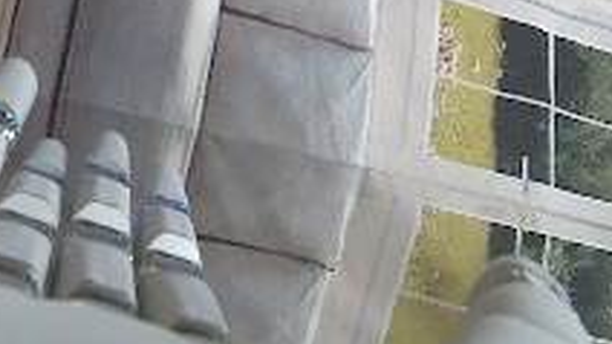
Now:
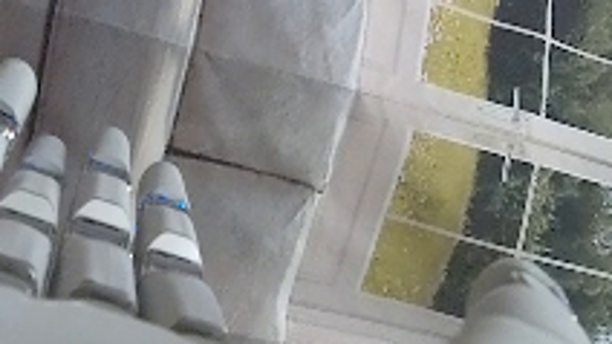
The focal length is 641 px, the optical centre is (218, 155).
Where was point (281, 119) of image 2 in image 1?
[289, 198]
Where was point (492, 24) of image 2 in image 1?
[496, 95]
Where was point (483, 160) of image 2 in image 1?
[495, 233]
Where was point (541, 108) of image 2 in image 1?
[549, 177]
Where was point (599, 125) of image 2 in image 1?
[608, 192]
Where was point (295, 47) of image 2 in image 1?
[302, 125]
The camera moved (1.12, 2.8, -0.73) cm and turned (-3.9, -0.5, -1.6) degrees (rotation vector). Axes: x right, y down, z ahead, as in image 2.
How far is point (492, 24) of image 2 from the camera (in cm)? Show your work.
Match in image 1: (496, 95)
Lens distortion: small, but non-square pixels can throw off triangulation
Depth by eye ≈ 60.4 cm
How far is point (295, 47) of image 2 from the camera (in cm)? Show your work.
Match in image 1: (302, 125)
Lens distortion: small, but non-square pixels can throw off triangulation
Depth by eye ≈ 55.8 cm
